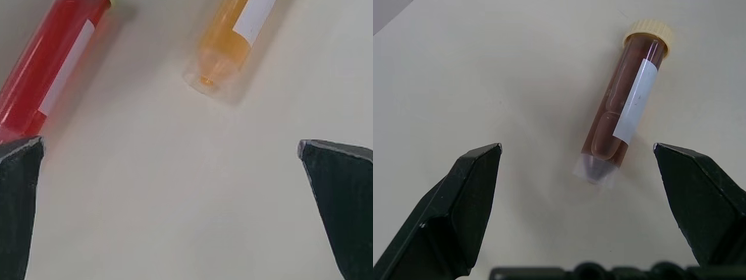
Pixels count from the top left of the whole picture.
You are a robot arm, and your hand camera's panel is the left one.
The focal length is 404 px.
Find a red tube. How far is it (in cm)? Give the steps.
Location: (47, 66)
Endpoints: (28, 46), (72, 70)
Size in pixels = √((72 - 28)² + (70 - 46)²) = 50 px
Actual size ≈ 2.8 cm
Distance from the camera = focal length × actual size / size in pixels = 404 × 2.8 / 50 = 22.6 cm
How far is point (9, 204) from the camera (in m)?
0.076
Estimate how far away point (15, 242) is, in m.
0.078
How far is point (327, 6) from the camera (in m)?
0.274
